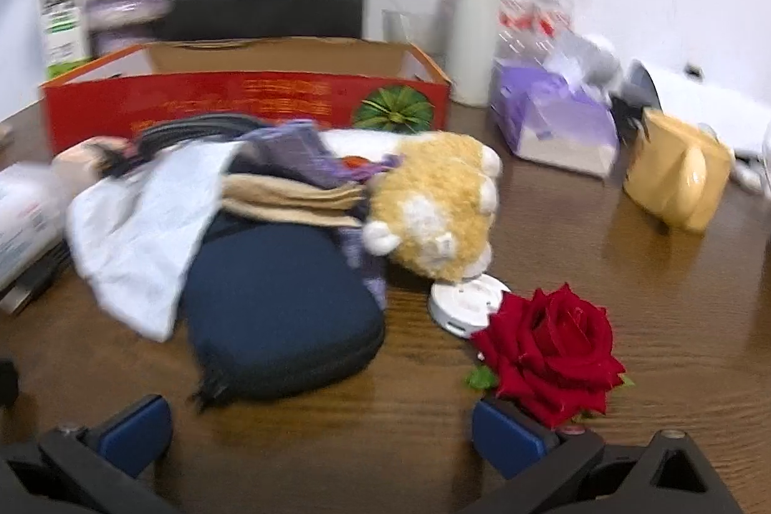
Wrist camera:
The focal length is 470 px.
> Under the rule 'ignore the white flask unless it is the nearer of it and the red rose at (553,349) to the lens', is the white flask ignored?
yes
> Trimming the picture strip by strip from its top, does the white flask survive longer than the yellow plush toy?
no
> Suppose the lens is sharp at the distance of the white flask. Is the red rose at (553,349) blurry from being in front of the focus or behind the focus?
in front of the focus
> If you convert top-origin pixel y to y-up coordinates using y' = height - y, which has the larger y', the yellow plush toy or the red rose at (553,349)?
the yellow plush toy
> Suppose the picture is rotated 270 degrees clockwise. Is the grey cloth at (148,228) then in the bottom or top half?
bottom
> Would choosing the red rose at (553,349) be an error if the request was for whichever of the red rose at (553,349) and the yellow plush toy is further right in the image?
no
